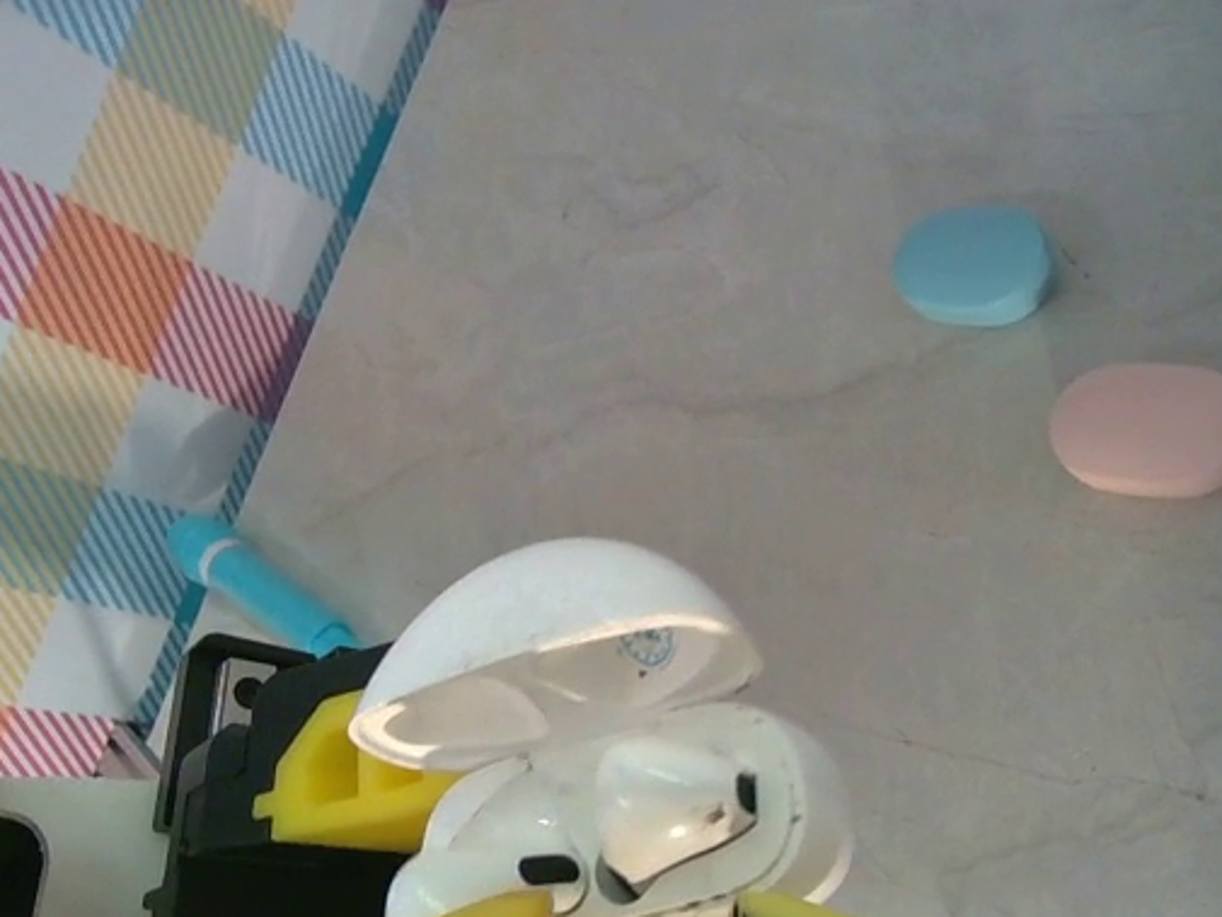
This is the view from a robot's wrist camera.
**Give the depth of the pale blue oval case relative to the camera.**
The z-distance from the camera to the pale blue oval case is 356 millimeters.

**width of the pale blue oval case?**
A gripper closing on the pale blue oval case needs an opening of about 60 millimeters.

